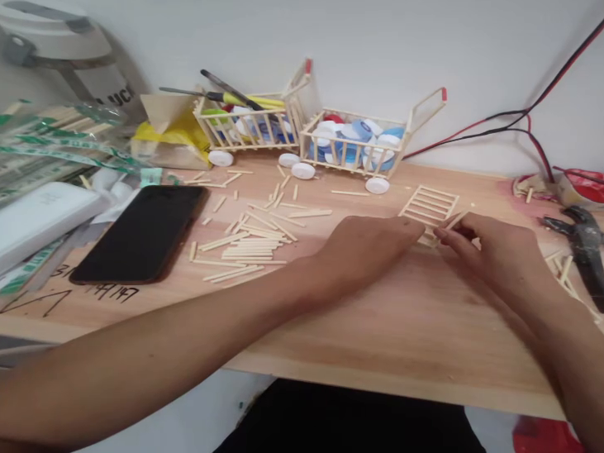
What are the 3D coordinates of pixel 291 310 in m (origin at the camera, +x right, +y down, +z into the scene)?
(-0.006, 0.087, 0.218)

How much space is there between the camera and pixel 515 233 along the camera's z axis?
0.661 ft

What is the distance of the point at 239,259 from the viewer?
30.0 centimetres

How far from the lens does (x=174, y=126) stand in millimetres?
366

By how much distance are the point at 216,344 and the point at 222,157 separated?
306 millimetres

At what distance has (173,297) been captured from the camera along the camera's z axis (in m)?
0.276

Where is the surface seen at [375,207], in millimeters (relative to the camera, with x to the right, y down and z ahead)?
(100, -33, 339)

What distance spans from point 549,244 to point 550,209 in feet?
0.285

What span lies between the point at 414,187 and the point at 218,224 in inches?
10.73

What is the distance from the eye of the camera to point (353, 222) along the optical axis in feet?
0.815

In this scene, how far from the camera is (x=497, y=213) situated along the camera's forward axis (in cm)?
32.6

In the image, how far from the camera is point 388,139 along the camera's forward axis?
31.4 centimetres

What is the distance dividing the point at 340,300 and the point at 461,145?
0.347m

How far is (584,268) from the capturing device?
25.4 cm

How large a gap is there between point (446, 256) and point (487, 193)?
0.177m

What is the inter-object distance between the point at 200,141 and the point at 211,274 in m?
0.256

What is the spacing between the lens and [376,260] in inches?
8.86

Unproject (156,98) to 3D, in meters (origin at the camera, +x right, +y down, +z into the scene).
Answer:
(-0.167, -0.201, 0.337)
